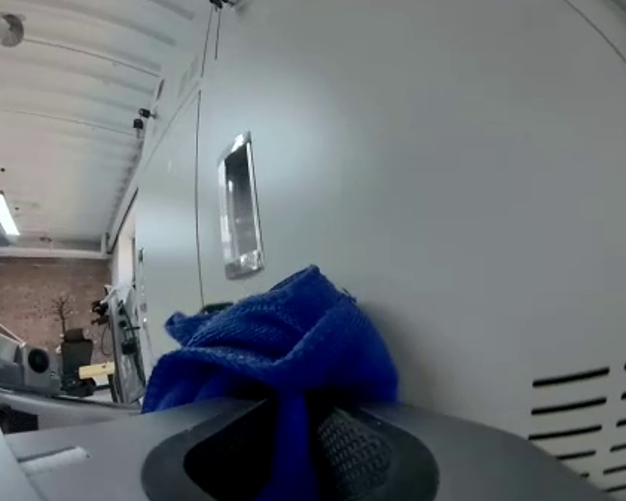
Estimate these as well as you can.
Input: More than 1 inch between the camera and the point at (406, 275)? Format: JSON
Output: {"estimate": true}
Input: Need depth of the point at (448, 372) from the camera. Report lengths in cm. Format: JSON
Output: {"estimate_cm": 7.0}
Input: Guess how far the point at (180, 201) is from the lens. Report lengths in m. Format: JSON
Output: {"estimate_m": 0.223}
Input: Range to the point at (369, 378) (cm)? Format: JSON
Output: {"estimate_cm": 8.5}
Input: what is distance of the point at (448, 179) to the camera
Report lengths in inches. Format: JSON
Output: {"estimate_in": 3.1}
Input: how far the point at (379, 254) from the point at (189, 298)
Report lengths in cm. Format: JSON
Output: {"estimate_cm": 18.3}
